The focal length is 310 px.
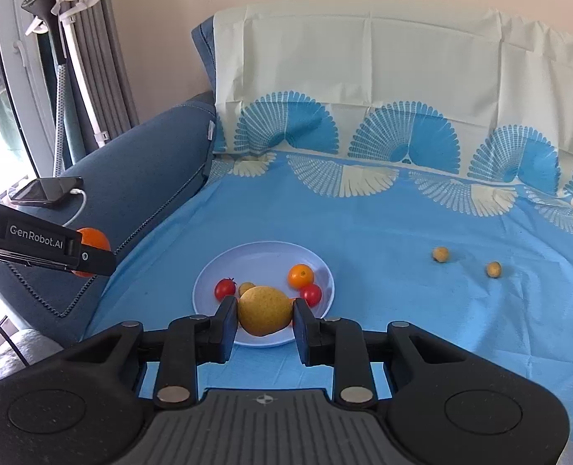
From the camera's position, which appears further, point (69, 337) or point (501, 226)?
point (501, 226)

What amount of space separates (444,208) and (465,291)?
21.7 centimetres

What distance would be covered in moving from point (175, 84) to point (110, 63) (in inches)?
10.73

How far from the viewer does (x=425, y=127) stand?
633 millimetres

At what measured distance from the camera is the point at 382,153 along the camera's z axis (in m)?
0.691

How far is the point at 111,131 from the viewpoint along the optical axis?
37.44 inches

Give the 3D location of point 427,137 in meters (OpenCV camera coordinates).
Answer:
(0.328, -0.216, 0.642)

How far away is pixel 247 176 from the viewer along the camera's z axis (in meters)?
0.704

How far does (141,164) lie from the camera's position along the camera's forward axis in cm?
54.6

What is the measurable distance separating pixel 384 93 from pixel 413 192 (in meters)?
0.231

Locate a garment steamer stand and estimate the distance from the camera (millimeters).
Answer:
[62,37], 569 millimeters

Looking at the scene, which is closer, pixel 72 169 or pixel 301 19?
pixel 72 169

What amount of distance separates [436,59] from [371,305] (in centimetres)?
55.0

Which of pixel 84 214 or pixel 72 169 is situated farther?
pixel 72 169

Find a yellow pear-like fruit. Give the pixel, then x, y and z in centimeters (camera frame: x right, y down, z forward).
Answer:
[265,310], at (-0.8, 3.2, 12.4)

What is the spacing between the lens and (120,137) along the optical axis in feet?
1.964

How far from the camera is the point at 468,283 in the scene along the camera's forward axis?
41.5cm

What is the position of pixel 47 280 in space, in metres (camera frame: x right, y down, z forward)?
(-0.333, 0.068, 0.337)

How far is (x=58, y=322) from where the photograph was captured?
13.11 inches
